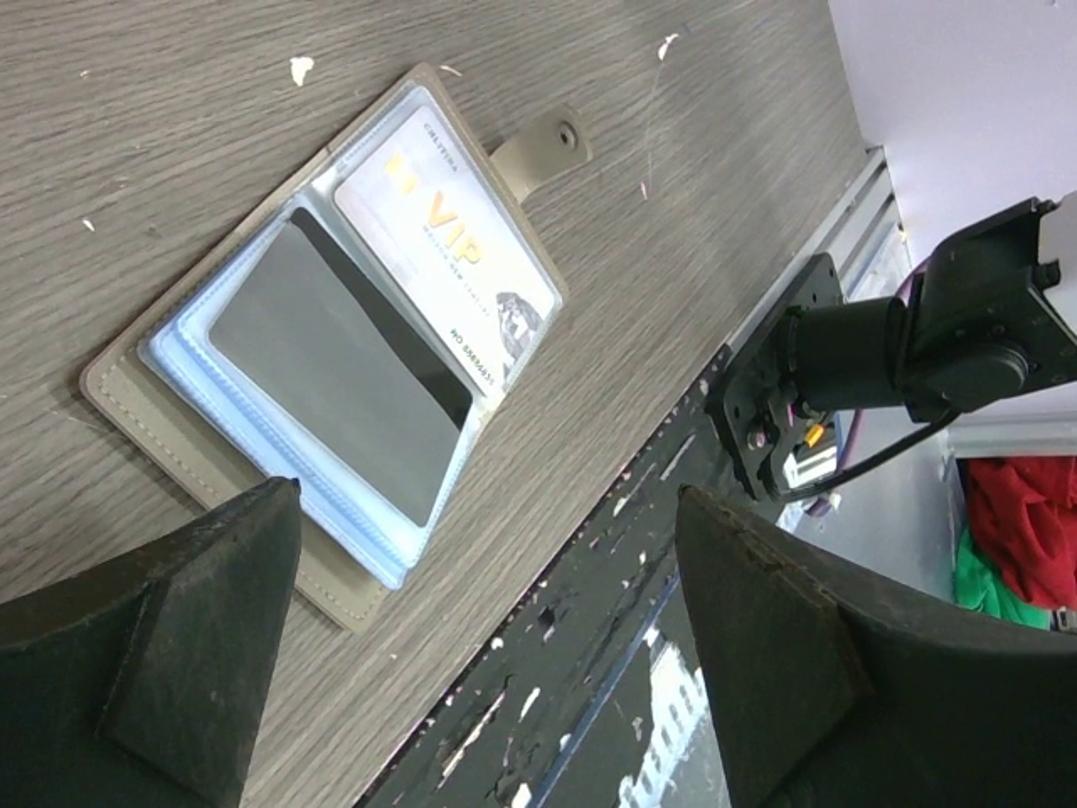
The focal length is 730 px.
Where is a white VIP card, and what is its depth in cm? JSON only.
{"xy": [421, 209], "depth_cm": 23.2}
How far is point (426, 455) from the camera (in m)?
0.22
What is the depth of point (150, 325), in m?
0.17
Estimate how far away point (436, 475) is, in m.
0.23
